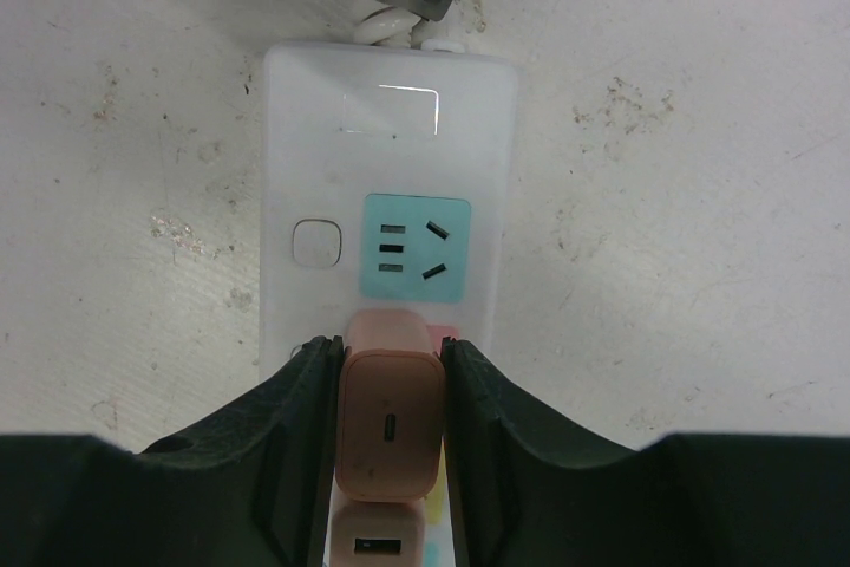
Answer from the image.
The vertical direction in the picture that takes the orange plug to the free teal socket is up.
Vertical direction of the orange plug from the strip in the frame: down
